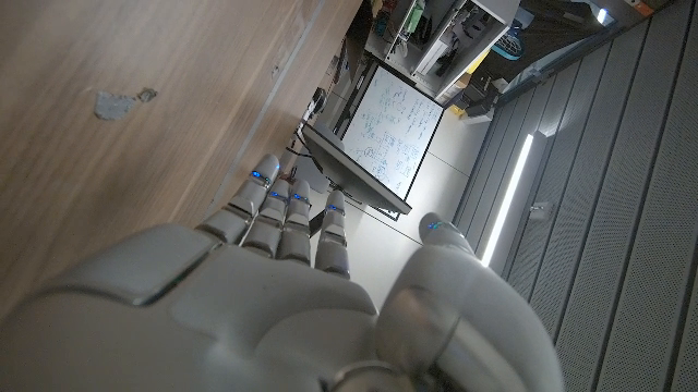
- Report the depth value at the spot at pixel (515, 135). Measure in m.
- 2.170 m
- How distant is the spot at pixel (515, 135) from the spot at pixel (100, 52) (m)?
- 2.679 m
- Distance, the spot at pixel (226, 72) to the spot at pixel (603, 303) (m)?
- 1.703 m
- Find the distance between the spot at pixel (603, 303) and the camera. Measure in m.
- 1.136 m
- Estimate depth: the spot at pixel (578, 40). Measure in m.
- 1.710 m
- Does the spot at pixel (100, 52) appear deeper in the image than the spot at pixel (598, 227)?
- Nope
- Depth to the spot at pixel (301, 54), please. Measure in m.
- 0.401 m
